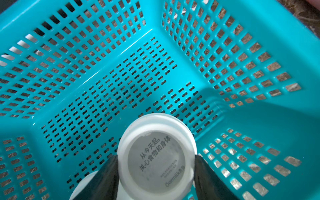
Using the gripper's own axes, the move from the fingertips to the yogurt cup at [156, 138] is 0.1 cm left, 1.2 cm up and 1.1 cm forward.
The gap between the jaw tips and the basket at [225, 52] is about 12.3 cm.
